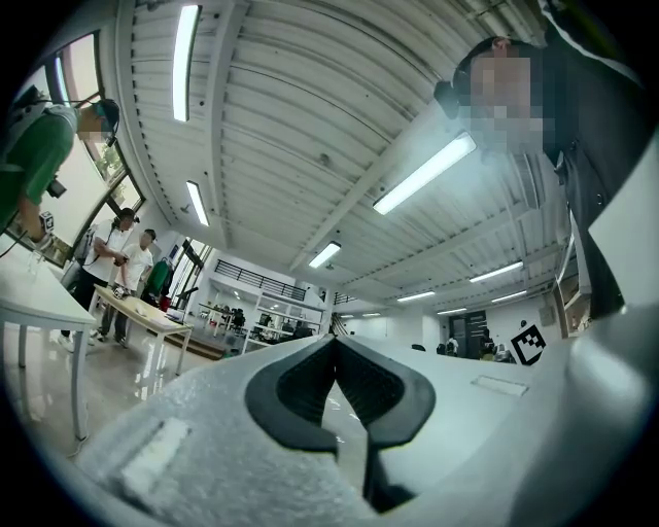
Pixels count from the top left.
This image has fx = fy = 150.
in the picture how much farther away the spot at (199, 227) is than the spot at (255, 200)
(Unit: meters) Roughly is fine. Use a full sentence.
Seen from the camera, the spot at (199, 227) lies further off than the spot at (255, 200) by about 1.2 meters.
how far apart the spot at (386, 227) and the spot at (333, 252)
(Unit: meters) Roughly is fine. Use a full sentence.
As the crow flies, the spot at (386, 227) to the spot at (333, 252) is 1.0 meters.
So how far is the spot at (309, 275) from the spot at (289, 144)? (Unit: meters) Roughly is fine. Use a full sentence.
Between the spot at (309, 275) and the spot at (289, 144), the distance is 3.8 meters.
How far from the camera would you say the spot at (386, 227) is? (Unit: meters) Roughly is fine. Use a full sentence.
The range from the camera to the spot at (386, 227) is 2.5 meters.
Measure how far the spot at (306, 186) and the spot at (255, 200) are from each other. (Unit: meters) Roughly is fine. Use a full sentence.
The Euclidean distance from the spot at (306, 186) to the spot at (255, 200) measures 1.0 meters.
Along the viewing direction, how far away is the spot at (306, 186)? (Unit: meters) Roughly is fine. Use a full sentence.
From the lens, the spot at (306, 186) is about 2.0 meters away.
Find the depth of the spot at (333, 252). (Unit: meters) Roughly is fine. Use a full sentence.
In this image, the depth of the spot at (333, 252) is roughly 2.8 meters.
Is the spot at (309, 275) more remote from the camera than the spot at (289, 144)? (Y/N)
Y
